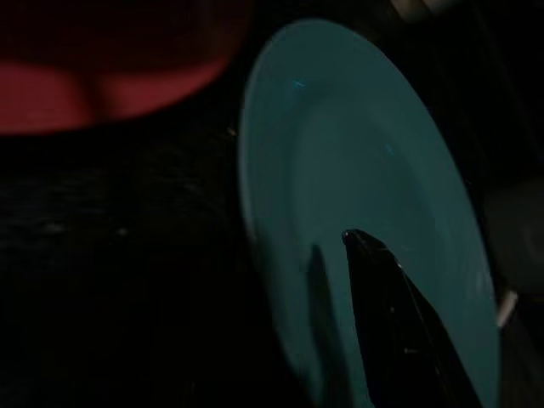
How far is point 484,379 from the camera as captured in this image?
0.18 metres

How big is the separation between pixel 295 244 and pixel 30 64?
93mm

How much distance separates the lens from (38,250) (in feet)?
0.28

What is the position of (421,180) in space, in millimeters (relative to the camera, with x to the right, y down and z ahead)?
(92, -15, 216)

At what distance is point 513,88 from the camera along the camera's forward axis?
1.231 feet

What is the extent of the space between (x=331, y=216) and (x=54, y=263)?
0.329ft

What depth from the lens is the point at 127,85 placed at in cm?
9.9

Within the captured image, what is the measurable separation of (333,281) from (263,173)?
0.05 metres

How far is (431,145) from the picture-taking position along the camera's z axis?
0.22 metres

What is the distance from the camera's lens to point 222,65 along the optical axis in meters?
0.12

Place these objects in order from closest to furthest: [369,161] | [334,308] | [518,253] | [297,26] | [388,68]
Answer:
1. [334,308]
2. [297,26]
3. [369,161]
4. [388,68]
5. [518,253]

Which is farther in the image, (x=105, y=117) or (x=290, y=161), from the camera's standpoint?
(x=290, y=161)

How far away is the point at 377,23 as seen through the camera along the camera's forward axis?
10.44 inches

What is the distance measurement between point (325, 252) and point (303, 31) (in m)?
0.10

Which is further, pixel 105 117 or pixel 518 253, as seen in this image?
pixel 518 253

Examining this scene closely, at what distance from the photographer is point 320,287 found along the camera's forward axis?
0.12 m

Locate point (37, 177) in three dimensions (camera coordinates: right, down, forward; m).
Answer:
(-0.062, -0.007, 0.091)

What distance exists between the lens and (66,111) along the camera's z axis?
87mm

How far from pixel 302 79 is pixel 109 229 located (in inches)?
4.04

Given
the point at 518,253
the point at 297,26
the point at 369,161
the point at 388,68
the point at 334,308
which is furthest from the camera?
the point at 518,253

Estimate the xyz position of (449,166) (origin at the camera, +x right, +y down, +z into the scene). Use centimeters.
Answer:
(11.9, -2.6, 23.3)

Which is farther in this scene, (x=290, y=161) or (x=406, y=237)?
(x=406, y=237)

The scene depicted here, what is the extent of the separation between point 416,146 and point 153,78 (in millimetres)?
168
